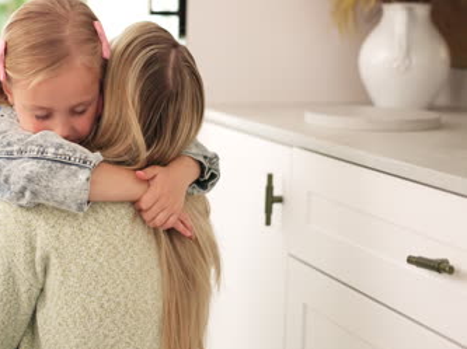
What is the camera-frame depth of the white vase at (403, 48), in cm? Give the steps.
Edges: (403, 2), (403, 108)
Real size across the view ≈ 25.1 cm
Size in the image = 108 − 2 = 106 px
Focal length ≈ 860 px
Distance = focal length × real size / size in the image = 860 × 25.1 / 106 = 203.6 cm
